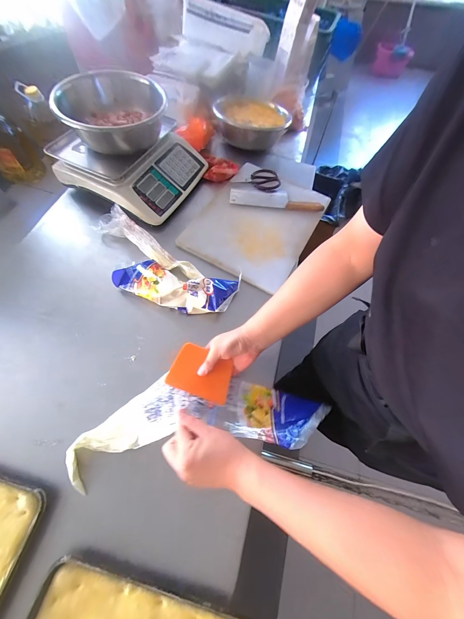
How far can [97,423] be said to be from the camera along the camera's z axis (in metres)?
0.493

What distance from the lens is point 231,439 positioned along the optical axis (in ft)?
1.250

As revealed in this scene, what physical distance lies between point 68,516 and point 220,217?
76.8cm

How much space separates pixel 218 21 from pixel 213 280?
3.988ft

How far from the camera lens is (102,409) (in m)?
0.506

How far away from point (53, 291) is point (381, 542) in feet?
2.545

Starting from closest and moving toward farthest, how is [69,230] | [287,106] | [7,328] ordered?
[7,328] < [69,230] < [287,106]

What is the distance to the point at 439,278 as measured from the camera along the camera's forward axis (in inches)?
8.65

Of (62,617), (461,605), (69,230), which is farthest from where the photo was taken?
(69,230)

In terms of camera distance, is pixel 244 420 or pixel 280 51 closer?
pixel 244 420

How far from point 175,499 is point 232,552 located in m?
0.135

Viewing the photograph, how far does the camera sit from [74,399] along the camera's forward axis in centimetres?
51.1

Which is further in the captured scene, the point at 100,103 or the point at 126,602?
the point at 100,103

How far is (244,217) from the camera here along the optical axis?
0.770m

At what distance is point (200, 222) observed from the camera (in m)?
0.737

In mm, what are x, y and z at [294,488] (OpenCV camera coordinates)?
(81, 231, 315)

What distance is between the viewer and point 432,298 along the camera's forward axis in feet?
0.746

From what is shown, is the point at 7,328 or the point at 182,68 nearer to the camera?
the point at 7,328

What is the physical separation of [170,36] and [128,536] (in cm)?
298.1

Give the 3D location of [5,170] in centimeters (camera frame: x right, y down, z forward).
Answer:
(-168.3, -103.1, 180.9)

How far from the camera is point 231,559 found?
42.1 centimetres

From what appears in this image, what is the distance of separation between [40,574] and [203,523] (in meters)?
0.257

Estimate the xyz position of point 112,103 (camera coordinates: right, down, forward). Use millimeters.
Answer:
(-368, -638, 752)
